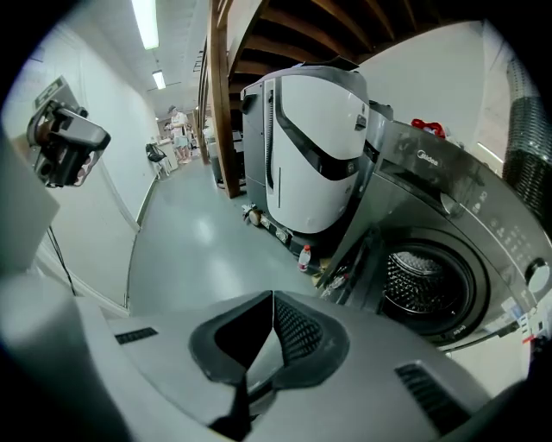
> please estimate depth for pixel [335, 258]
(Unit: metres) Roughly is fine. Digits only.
0.49
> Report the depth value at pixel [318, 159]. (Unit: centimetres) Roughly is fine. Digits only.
50
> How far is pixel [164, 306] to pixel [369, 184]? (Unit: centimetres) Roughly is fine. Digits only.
118
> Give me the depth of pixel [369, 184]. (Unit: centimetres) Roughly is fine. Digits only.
29
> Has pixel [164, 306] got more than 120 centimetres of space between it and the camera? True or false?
False.
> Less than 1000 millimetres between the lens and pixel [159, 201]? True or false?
False.
